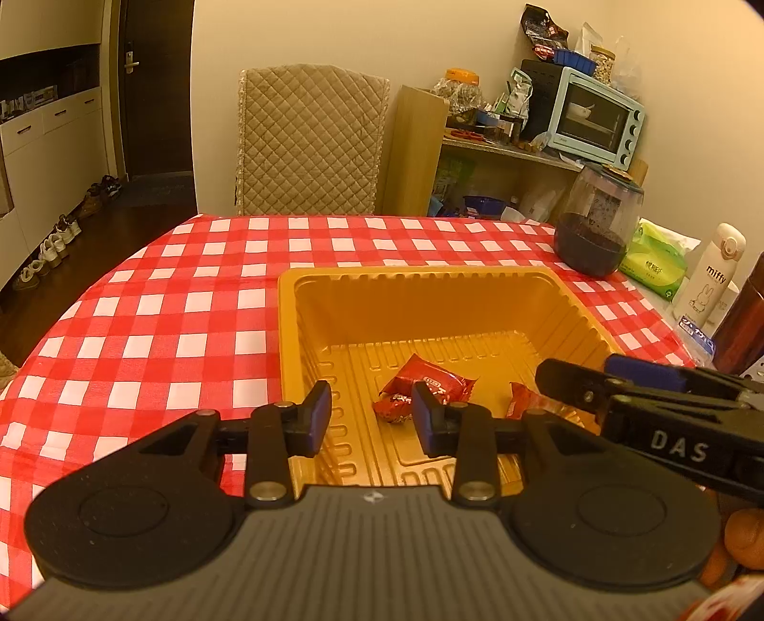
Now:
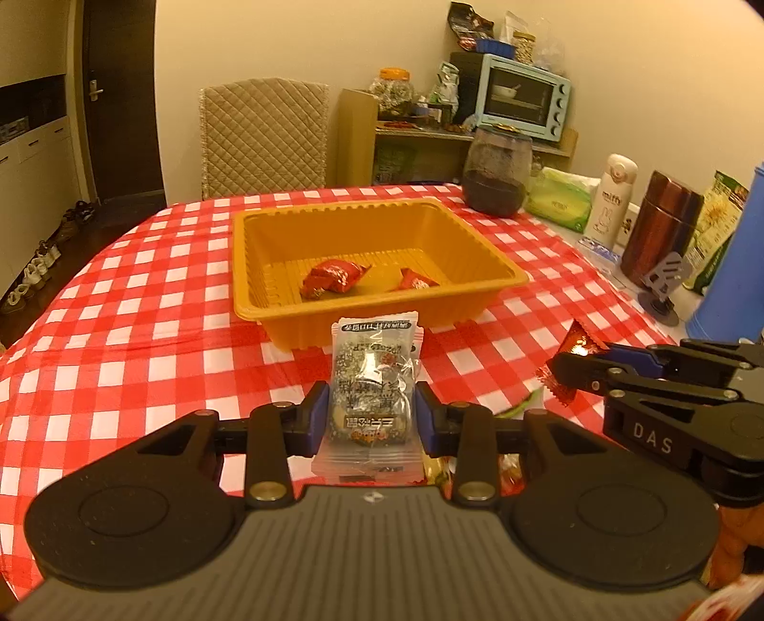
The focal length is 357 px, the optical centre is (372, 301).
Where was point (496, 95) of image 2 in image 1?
[570, 114]
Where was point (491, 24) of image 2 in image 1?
[565, 34]
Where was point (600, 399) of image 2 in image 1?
hidden
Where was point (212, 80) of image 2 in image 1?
[257, 62]
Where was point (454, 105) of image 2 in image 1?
[525, 119]
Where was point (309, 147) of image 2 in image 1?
[362, 149]
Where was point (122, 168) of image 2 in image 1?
[155, 146]
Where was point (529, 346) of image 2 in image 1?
hidden
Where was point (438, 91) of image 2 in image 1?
[507, 100]
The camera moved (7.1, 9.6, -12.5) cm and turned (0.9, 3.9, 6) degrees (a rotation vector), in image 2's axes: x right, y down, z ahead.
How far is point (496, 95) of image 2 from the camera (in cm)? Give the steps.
In image 1: (570, 114)
Lens distortion: too large to triangulate
Depth: about 113.4 cm
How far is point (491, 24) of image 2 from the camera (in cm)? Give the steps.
In image 1: (565, 34)
Lens distortion: too large to triangulate
Depth: about 117.7 cm
